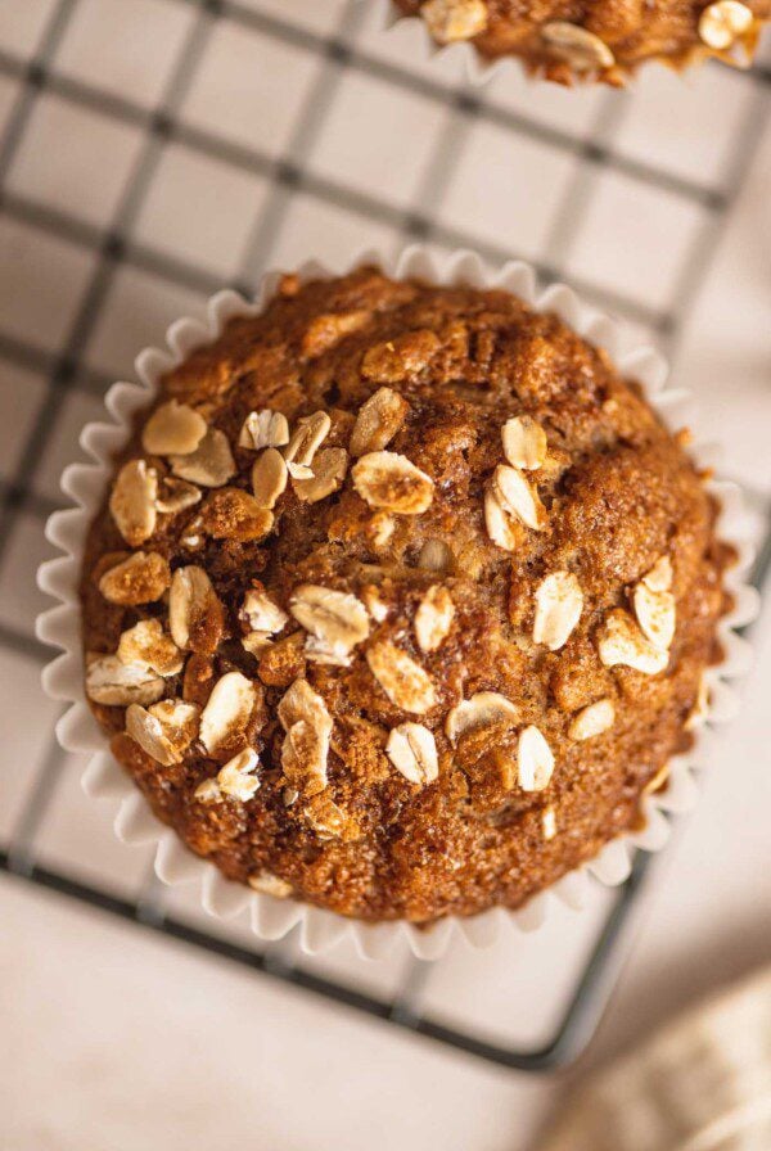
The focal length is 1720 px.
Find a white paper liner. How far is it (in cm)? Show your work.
Pixel: (130, 795)
Edge pixels: (63, 744), (736, 487)
Span in the image = sqrt((736 - 63)^2 + (744 - 487)^2) = 720 px
Real span: about 7.7 cm
Depth = focal length * real span / span in the image = 1720 * 7.7 / 720 = 18.4 cm
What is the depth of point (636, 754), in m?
0.175
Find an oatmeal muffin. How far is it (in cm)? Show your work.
Pixel: (400, 601)
Edge pixels: (338, 910), (461, 288)
Span in the image = sqrt((461 - 338)^2 + (910 - 288)^2) = 634 px
Real span: about 6.1 cm
Depth = focal length * real span / span in the image = 1720 * 6.1 / 634 = 16.5 cm
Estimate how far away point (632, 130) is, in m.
0.211
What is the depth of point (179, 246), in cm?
20.7
